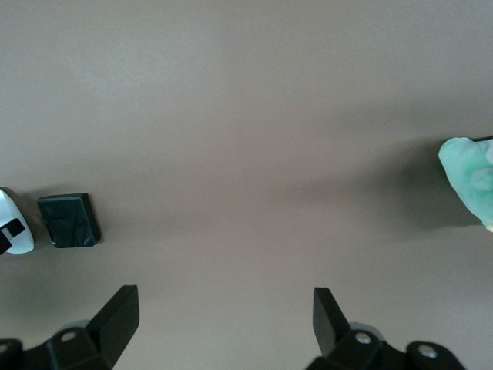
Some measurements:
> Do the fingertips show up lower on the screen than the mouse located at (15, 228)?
yes
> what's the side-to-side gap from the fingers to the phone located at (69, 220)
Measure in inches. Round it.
left: 10 inches
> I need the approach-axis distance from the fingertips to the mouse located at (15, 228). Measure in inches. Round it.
approximately 11 inches
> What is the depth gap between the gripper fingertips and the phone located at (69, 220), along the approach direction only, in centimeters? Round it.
approximately 28 centimeters
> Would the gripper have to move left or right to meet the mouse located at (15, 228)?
left
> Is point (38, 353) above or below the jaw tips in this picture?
below
